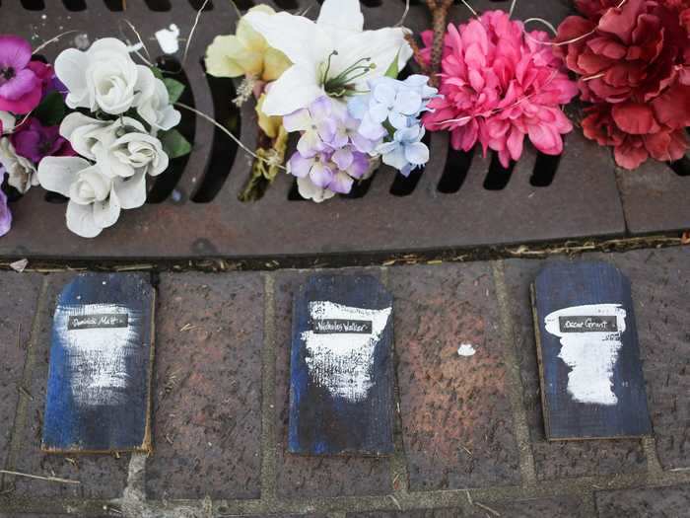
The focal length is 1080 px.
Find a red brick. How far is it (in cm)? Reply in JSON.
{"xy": [501, 508], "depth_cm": 90.7}
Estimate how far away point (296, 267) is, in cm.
96.4
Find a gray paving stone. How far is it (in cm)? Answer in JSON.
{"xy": [303, 466], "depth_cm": 91.1}
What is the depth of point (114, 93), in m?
0.881
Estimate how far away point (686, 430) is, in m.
0.922
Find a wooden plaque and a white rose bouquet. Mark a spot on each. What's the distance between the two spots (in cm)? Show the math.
Wooden plaque: at (341, 368), depth ~ 91.1 cm
White rose bouquet: at (110, 134), depth ~ 90.0 cm
Difference in the image plane ~ 27.5 cm
Depth difference = 91.1 - 90.0 = 1.1 cm
Distance = sqrt(difference in the image plane**2 + depth difference**2) = sqrt(27.5**2 + 1.1**2) = 27.5 cm
